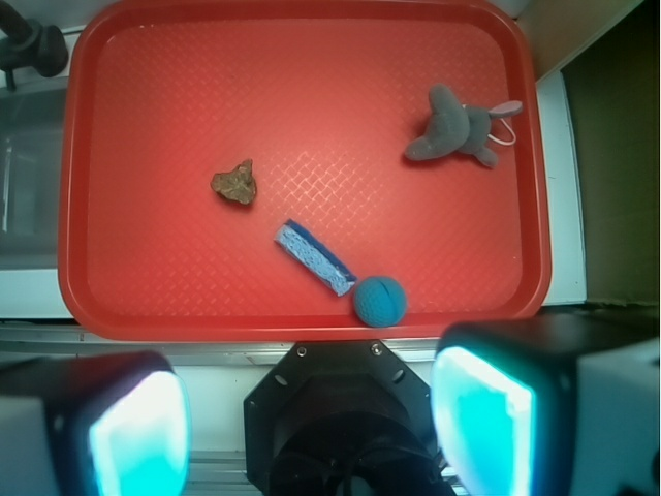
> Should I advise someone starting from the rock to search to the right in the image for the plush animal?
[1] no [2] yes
2
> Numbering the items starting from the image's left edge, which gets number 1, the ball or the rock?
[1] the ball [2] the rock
2
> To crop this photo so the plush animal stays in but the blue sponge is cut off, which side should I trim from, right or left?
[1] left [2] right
1
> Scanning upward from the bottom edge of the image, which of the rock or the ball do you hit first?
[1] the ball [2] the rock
1
